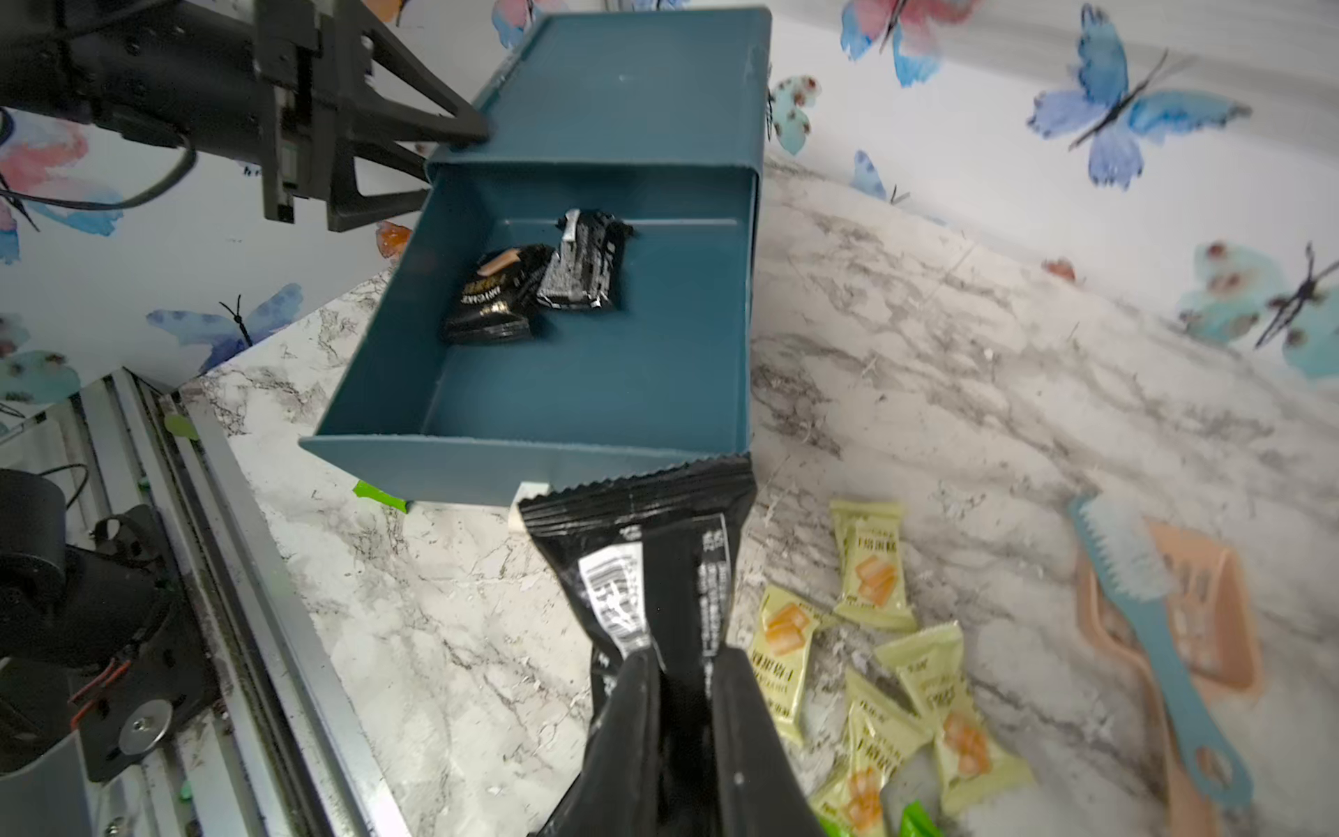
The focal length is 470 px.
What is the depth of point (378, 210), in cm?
27.7
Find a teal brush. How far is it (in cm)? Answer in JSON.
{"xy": [1123, 553], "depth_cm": 30.3}
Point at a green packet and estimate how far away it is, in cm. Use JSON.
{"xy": [978, 768], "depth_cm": 26.4}
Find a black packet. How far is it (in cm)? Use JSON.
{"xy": [495, 306], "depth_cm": 26.5}
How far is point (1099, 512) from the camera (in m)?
0.321
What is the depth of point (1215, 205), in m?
0.392
